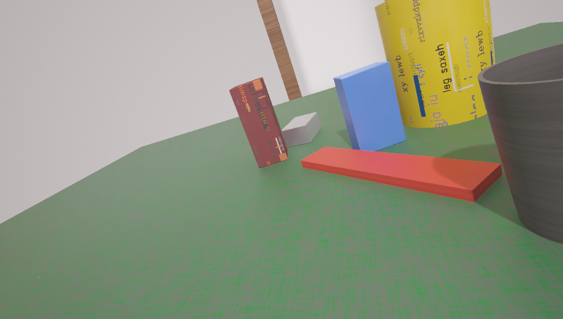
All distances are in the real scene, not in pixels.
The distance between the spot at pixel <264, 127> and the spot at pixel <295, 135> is 5.9 cm.
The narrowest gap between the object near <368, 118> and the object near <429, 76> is 2.0 cm.
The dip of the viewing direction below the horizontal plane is 18°.
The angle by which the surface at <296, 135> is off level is 90°.
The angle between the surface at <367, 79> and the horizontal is 90°.
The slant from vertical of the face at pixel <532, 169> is 8°.
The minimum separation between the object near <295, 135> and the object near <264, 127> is 0.5 cm.
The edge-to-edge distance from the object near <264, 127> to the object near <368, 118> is 7.8 cm.
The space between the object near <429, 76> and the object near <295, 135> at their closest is 10.8 cm.
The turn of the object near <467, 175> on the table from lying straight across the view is 56°.
